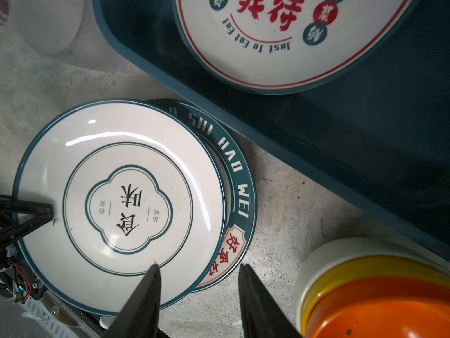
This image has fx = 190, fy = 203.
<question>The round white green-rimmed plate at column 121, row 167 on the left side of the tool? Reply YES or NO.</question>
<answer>YES</answer>
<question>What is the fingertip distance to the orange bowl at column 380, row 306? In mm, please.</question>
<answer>103 mm</answer>
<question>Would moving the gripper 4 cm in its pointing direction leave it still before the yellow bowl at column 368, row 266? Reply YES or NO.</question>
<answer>NO</answer>
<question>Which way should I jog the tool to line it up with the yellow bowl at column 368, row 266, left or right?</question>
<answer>right</answer>
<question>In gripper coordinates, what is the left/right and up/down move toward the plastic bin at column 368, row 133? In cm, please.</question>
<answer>15.5 cm right, then 3.6 cm up</answer>
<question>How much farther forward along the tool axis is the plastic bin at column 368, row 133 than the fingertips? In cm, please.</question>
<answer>10.2 cm</answer>
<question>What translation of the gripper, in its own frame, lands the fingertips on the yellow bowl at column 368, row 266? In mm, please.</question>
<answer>112 mm right, then 22 mm down, then 20 mm forward</answer>
